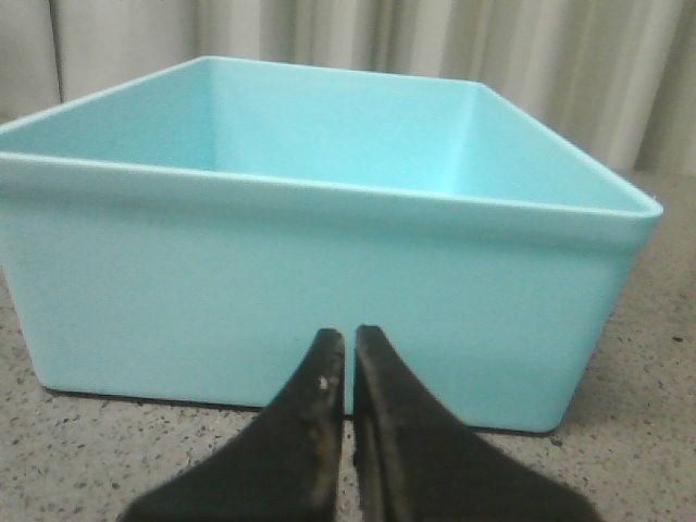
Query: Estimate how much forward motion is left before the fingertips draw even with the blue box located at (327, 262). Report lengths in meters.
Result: 0.077 m forward.
